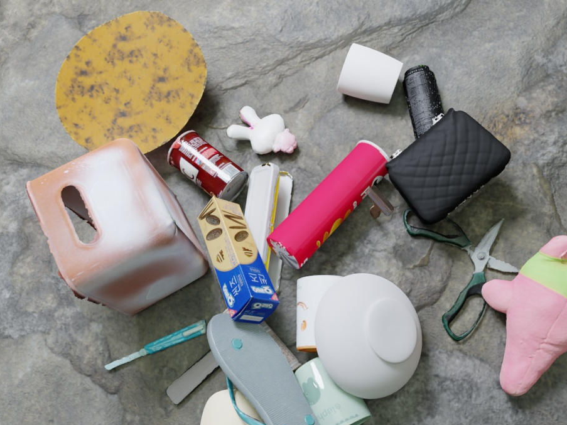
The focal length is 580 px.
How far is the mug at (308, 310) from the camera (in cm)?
85.6
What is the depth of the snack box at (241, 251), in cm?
86.8
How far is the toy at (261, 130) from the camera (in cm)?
97.2
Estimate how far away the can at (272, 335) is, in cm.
87.4
